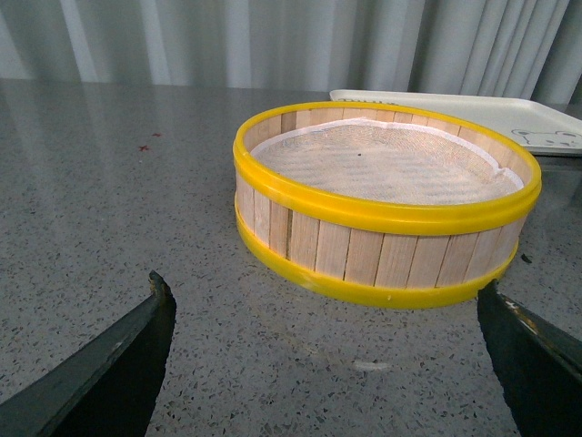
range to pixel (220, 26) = 66.1 centimeters
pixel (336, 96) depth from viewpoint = 66.9 centimeters
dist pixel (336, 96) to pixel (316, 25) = 13.2 centimeters
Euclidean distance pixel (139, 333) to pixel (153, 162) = 33.0 centimeters
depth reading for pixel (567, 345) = 7.5 centimeters
